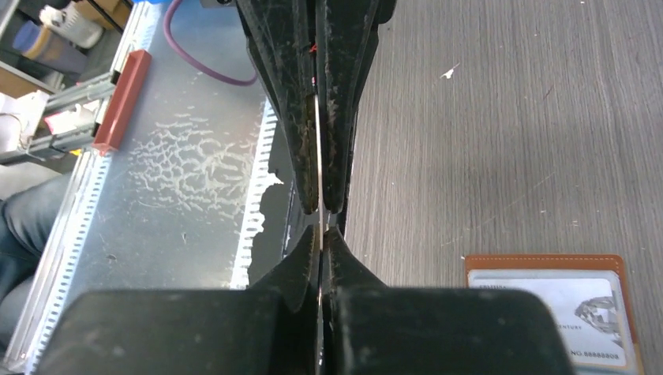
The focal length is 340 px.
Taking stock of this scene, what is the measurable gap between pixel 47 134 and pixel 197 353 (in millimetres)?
946

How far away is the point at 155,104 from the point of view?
1.948 ft

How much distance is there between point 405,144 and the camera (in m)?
0.351

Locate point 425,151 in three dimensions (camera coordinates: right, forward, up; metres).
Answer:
(0.093, 0.339, 0.036)

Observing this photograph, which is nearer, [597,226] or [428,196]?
[597,226]

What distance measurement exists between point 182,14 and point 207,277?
1.752 feet

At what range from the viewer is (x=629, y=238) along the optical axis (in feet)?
0.800

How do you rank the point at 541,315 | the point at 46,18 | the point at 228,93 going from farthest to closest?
the point at 46,18
the point at 228,93
the point at 541,315

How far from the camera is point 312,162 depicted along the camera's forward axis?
0.103m

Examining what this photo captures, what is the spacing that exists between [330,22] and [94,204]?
64.3 cm

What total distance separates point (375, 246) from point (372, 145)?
0.359ft

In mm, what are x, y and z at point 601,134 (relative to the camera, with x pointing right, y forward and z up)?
(217, 274, 42)

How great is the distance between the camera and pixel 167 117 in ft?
1.846

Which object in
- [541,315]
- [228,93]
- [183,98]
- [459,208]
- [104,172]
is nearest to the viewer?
[541,315]

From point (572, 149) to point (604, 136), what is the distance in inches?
0.94

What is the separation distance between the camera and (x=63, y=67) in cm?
270.6

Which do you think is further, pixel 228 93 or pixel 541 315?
pixel 228 93

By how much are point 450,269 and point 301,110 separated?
0.789 ft

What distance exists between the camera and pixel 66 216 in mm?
608

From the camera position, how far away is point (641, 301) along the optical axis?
230mm

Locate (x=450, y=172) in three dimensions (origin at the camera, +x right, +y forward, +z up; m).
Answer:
(0.111, 0.320, 0.014)

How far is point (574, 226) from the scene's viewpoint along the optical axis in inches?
10.29

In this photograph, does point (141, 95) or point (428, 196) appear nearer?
point (428, 196)
